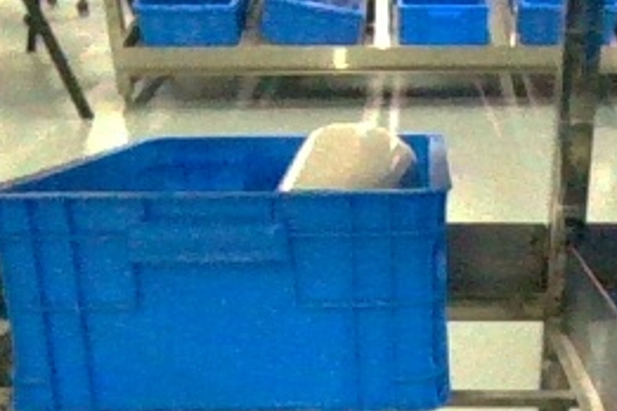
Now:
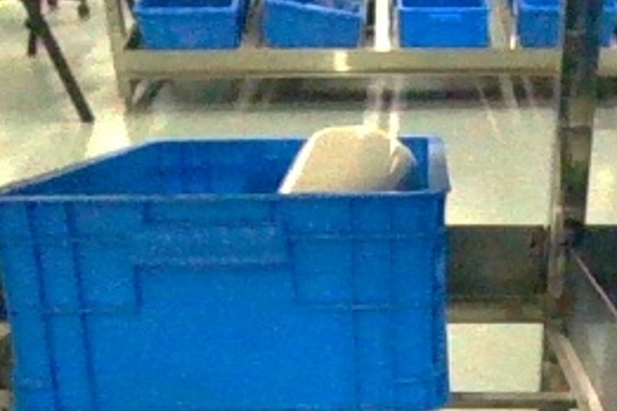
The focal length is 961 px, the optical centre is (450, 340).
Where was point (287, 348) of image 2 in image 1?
[287, 346]
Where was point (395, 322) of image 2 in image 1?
[396, 320]
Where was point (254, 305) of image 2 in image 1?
[254, 303]
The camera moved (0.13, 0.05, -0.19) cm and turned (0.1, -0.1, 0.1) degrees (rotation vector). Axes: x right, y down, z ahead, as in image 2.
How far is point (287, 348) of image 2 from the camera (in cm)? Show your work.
In image 1: (287, 346)
Lens distortion: small
Corrected for the turn = (287, 346) rotated by (-0.1, 0.1, -0.1) degrees = (289, 348)
Disparity in x = 289 − 287 = 2 px, too small to triangulate
Depth ≈ 66.5 cm
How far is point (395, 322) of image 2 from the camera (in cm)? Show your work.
In image 1: (396, 320)
Lens distortion: small
Corrected for the turn = (396, 320) rotated by (-0.1, 0.1, -0.1) degrees = (398, 322)
Disparity in x = 398 − 395 = 3 px, too small to triangulate
Depth ≈ 65.9 cm
